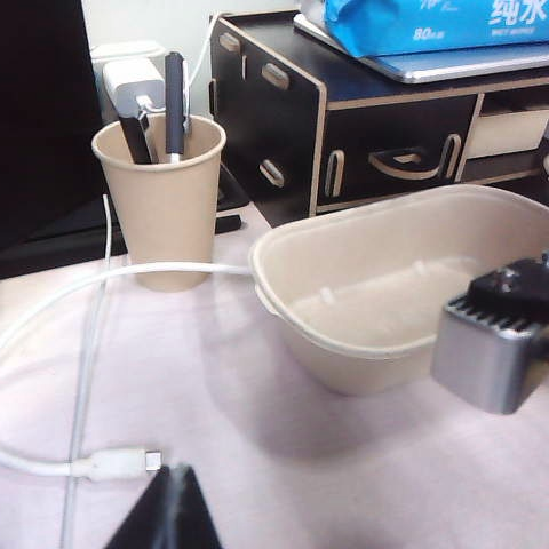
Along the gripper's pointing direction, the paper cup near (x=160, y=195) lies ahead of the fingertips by 201 mm.
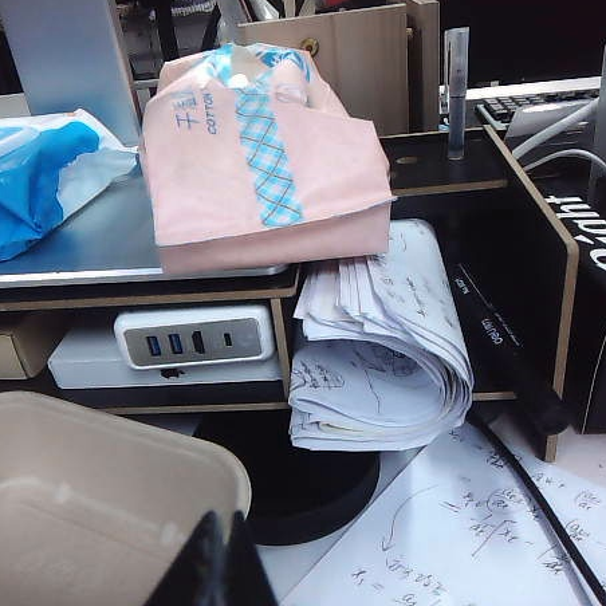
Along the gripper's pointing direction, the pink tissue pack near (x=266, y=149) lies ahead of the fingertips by 199 mm.
